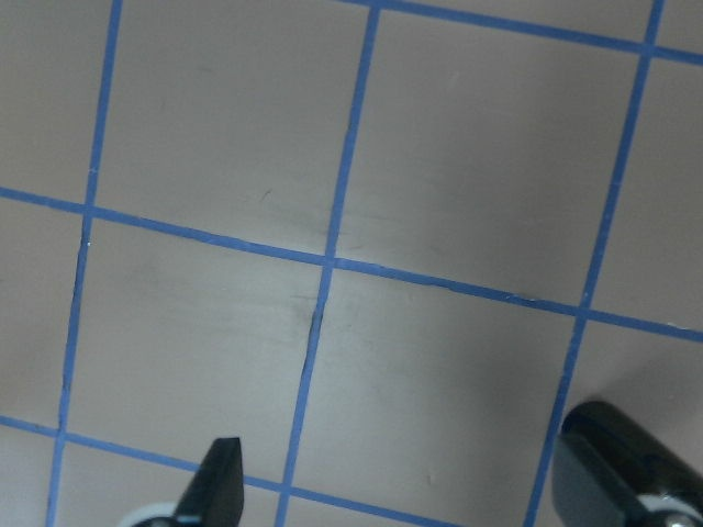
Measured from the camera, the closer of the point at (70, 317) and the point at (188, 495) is the point at (188, 495).
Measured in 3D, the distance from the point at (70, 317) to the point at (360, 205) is 0.31 metres.
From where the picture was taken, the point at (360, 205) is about 0.47 metres away.
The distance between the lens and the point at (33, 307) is 0.51 metres.
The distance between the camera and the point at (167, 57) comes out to 0.47 metres.
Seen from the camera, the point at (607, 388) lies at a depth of 0.47 metres.
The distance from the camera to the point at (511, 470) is 0.49 metres.
